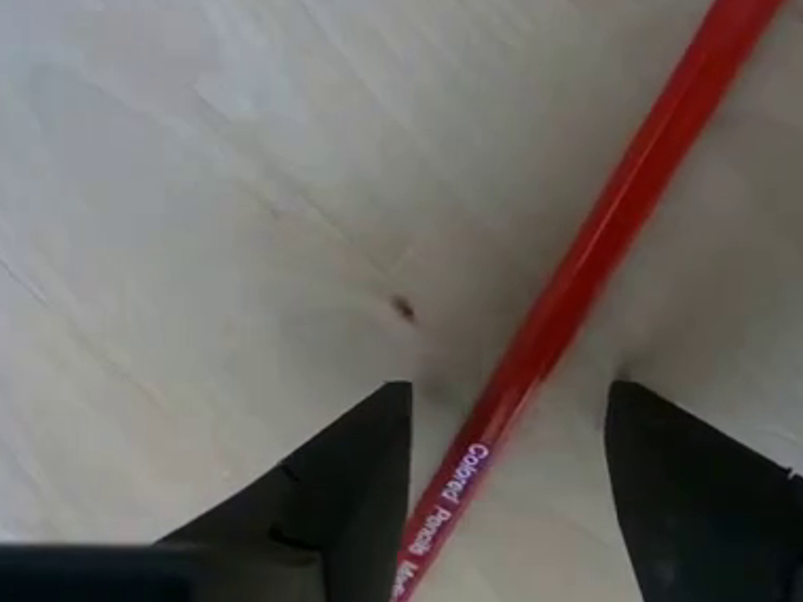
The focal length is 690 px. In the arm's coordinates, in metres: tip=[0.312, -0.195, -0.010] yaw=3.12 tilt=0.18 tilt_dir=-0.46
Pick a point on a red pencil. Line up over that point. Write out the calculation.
Red pencil: pixel (620, 227)
Going straight down, the gripper lands at: (517, 415)
Offset right in the picture ≈ 0.014 m
Offset up in the picture ≈ 0.031 m
Picture right, in the arm's axes = (cos(yaw), sin(yaw)) = (cos(3.12), sin(3.12)) = (-1.000, 0.022)
Picture up, in the arm's axes = (-sin(yaw), cos(yaw)) = (-0.022, -1.000)
Move = offset right · picture right + offset up · picture up = 0.014 · (-1.000, 0.022) + 0.031 · (-0.022, -1.000) = (-0.015, -0.031) m
New position = tip + move = (0.312, -0.195) + (-0.015, -0.031) = (0.297, -0.226) m
Distance to move = √((-0.015)² + (-0.031)²) = 0.034 m
Lined up before the move (within 0.02 m)? 0.034 ≥ 0.02, so no
